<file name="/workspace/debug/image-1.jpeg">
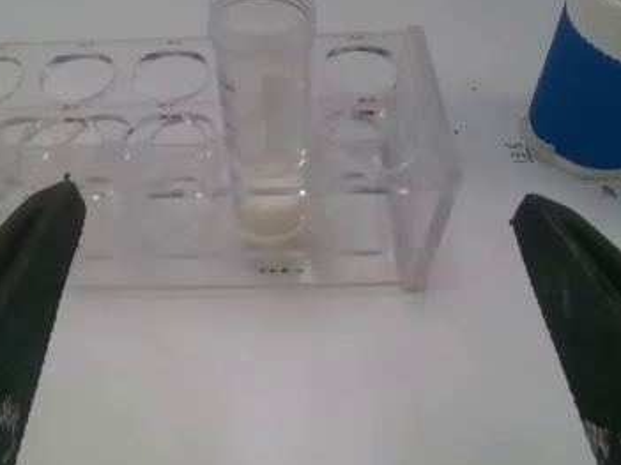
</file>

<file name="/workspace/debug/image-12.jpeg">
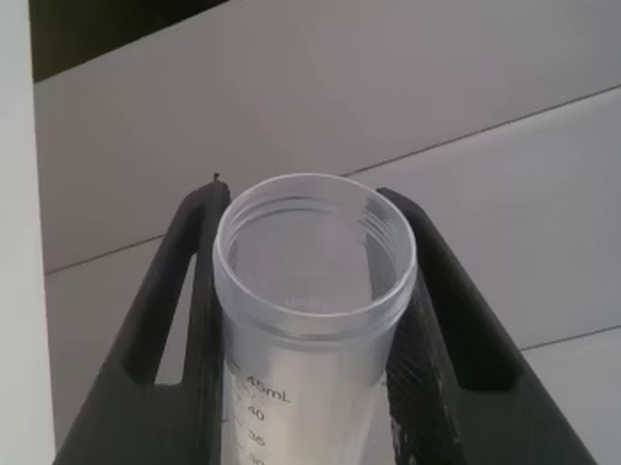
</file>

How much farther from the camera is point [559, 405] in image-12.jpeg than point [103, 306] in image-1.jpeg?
0.631 metres
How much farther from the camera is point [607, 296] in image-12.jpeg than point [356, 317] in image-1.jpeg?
0.741 metres
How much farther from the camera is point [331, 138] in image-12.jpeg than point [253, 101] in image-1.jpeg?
0.940 metres
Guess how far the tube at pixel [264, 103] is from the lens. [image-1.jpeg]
0.180 metres
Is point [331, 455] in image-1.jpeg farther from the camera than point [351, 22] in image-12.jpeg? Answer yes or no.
no
